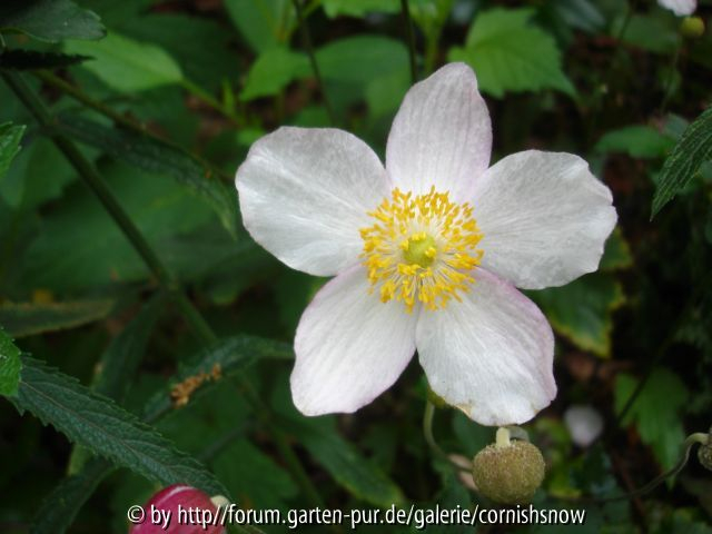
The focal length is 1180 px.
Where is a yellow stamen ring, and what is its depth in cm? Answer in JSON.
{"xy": [421, 248], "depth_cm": 21.1}
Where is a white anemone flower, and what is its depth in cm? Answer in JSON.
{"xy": [426, 254], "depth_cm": 21.0}
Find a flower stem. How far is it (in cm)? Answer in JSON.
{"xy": [655, 481], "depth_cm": 21.0}
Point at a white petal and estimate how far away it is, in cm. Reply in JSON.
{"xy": [490, 353], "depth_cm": 20.4}
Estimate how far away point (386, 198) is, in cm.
21.2
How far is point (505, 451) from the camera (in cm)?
19.5
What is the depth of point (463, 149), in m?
0.21
